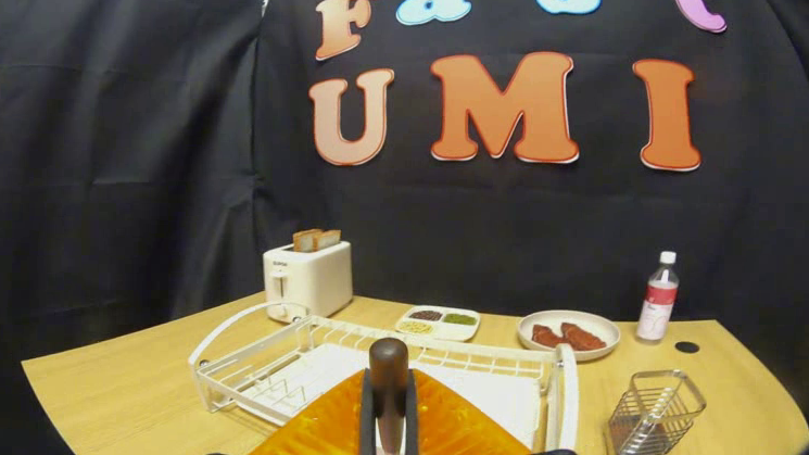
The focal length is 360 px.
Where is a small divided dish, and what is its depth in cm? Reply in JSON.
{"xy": [439, 323], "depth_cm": 62.7}
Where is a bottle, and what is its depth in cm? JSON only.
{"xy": [658, 299], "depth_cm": 45.0}
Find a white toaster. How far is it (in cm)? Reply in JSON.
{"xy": [308, 278], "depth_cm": 60.0}
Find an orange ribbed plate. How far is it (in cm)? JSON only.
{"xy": [317, 444], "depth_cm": 8.5}
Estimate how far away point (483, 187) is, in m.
0.753
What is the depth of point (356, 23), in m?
0.872
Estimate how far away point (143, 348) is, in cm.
46.9
